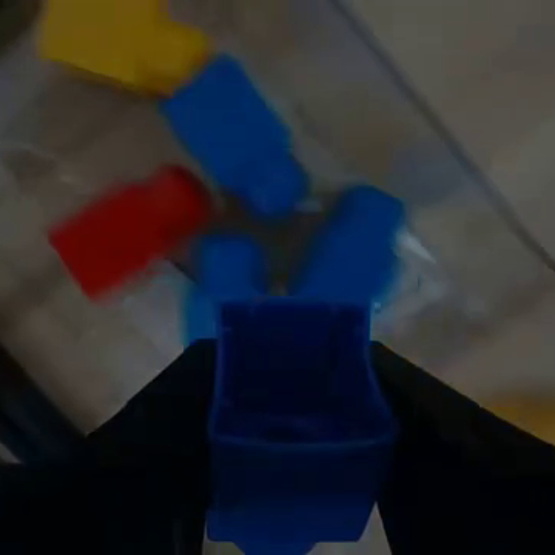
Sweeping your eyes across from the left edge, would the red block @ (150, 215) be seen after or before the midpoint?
before
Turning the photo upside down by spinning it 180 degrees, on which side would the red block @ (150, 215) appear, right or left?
right
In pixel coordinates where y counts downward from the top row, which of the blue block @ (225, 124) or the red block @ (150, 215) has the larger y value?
the red block
